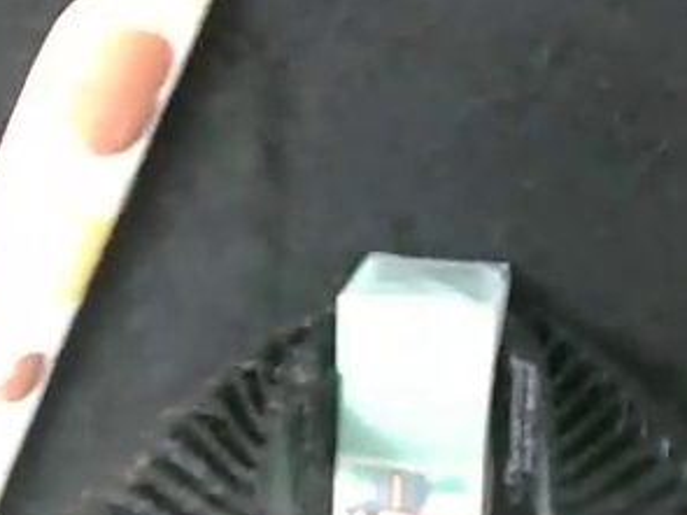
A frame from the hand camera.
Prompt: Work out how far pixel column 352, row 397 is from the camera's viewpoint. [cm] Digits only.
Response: 11.9

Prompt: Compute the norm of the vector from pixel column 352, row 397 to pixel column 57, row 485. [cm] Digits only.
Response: 5.6

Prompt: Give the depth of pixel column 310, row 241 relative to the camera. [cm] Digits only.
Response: 13.4

